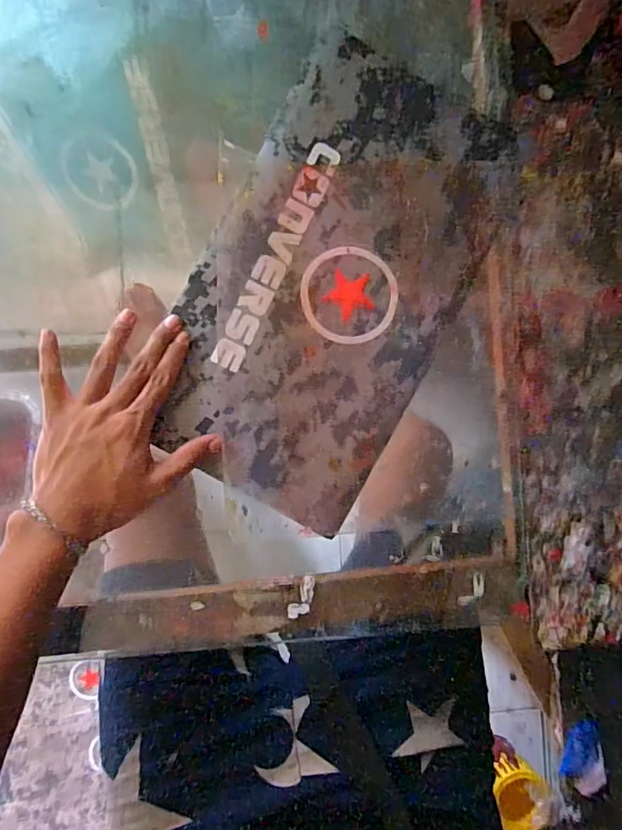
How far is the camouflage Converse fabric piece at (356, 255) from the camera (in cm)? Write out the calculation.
Edge pixels: (436, 87), (223, 478)
Real span ≈ 35.3 cm
Apparent span = √((436 - 223)² + (478 - 87)²) = 445 px
Focal length ≈ 530 px
Depth = focal length · real span / apparent span = 530 · 35.3 / 445 = 42.0 cm
